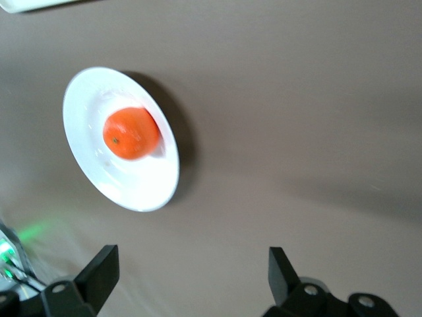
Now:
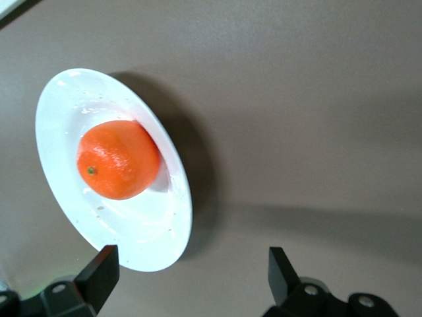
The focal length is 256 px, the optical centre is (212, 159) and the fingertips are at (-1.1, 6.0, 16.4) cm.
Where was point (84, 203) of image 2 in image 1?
[95, 160]
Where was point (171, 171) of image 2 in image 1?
[166, 144]
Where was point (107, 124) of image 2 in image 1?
[127, 110]
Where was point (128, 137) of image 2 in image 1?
[140, 120]
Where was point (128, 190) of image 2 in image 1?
[137, 155]
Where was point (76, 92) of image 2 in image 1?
[98, 83]
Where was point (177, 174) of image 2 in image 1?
[170, 146]
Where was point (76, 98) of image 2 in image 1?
[99, 86]
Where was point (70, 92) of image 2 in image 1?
[95, 82]
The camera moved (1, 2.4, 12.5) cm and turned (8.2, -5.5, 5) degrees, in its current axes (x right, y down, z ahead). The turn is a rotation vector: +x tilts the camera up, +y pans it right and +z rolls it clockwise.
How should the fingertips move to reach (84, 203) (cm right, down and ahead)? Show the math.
Same point in image 1: (95, 160)
Lens distortion: small
Without the rotation = (95, 160) rotated by (-8.2, 5.5, -5) degrees = (124, 205)
Disparity in x = 124 - 84 = 40 px
Pixels from centre = 124 - 212 = -88 px
Depth = (focal length * move right - pixels from centre * move ahead) / disparity = (256 * 1 - (-88) * 12.5) / 40 = (256 - (-1100)) / 40 = 1356 / 40 = 33.9 cm
Right of the camera: about -17.1 cm
Down from the camera: about 5.9 cm
From the fingertips = (right, down, depth) - fingertips = (-17.1, 5.9, 33.9) - (-1.1, 6.0, 16.4) = (-16.0, -0.1, 17.5) cm
Between the fingers? no
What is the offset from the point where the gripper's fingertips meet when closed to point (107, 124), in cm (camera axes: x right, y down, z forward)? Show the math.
Same point in image 1: (127, 110)
Lens distortion: small
Without the rotation = (127, 110) rotated by (-8.2, 5.5, -5) degrees = (152, 154)
Disparity in x = 152 - 107 = 45 px
Pixels from centre = 152 - 212 = -60 px
Depth = (focal length * move right - pixels from centre * move ahead) / disparity = (256 * 1 - (-60) * 12.5) / 45 = (256 - (-750)) / 45 = 1006 / 45 = 22.4 cm
Right of the camera = (x - centre x) * depth / focal length = (107 - 212) * 22.4 / 256 = -9.2 cm
Down from the camera = (y - centre y) * depth / focal length = (124 - 159) * 22.4 / 256 = -3.1 cm
From the fingertips = (right, down, depth) - fingertips = (-9.2, -3.1, 22.4) - (-1.1, 6.0, 16.4) = (-8.1, -9.1, 6.0) cm
Between the fingers? no
